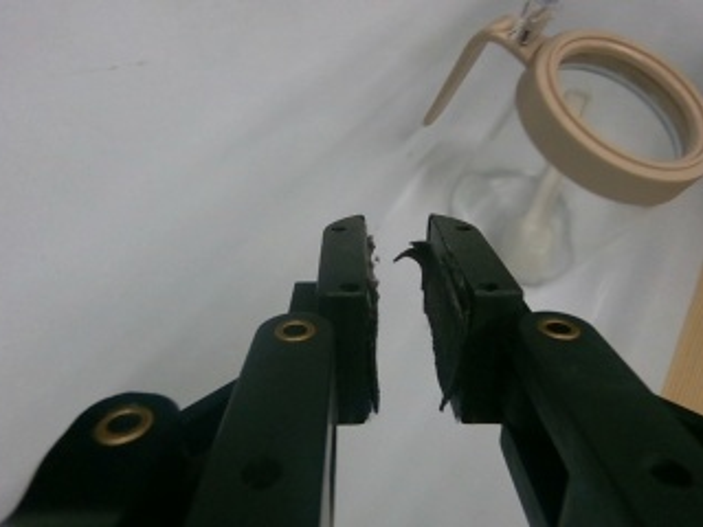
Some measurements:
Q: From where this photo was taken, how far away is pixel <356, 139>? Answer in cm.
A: The estimated depth of pixel <356, 139> from the camera is 26.6 cm.
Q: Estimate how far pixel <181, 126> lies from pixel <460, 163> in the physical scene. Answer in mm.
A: The direct distance between pixel <460, 163> and pixel <181, 126> works out to 153 mm.
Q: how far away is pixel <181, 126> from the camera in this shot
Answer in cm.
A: In camera coordinates, pixel <181, 126> has a depth of 24.4 cm.
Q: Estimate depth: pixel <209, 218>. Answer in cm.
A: Pixel <209, 218> sits 22.3 cm from the camera.
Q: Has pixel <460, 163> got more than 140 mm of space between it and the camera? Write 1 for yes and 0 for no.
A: 1
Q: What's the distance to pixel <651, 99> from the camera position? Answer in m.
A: The range from the camera to pixel <651, 99> is 0.203 m.
